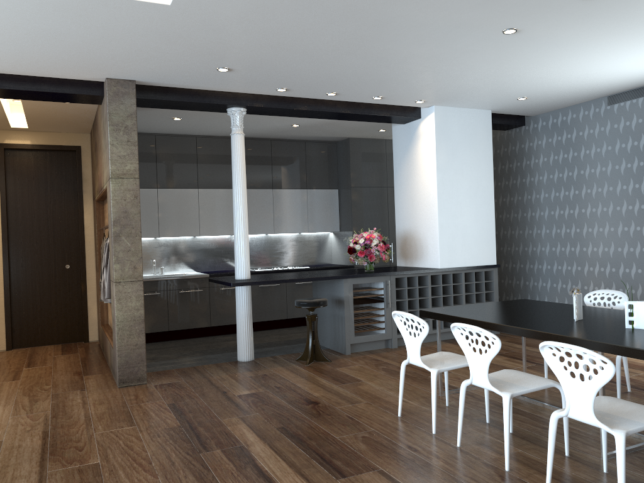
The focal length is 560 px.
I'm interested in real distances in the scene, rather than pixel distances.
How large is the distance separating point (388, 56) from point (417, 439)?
10.7ft

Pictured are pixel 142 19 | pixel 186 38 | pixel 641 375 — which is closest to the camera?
pixel 142 19

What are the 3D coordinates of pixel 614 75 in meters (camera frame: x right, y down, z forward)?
(3.11, -1.77, 5.95)

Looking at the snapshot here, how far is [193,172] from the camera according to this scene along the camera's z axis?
8404mm

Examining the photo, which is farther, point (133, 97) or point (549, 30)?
point (133, 97)

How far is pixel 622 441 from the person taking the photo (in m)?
2.57

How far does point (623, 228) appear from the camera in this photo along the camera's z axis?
6726mm

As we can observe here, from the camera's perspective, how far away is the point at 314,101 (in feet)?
21.8

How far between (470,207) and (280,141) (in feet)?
11.0

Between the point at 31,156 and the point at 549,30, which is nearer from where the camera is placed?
the point at 549,30

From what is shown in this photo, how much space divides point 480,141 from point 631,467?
16.1 ft

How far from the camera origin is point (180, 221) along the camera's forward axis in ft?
27.3

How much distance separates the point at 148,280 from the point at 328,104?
345 centimetres

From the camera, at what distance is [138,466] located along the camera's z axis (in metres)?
3.48

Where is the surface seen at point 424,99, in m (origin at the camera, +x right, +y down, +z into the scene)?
(1.23, -1.71, 6.71)

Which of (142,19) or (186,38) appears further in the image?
(186,38)

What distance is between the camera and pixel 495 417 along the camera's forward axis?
4.16 metres

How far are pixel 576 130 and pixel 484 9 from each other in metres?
3.90

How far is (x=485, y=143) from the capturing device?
739cm

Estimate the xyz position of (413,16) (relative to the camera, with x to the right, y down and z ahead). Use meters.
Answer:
(0.68, -1.66, 4.13)

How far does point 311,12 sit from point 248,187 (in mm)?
4975

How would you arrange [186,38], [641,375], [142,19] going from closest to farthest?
[142,19] → [186,38] → [641,375]

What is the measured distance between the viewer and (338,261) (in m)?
9.58
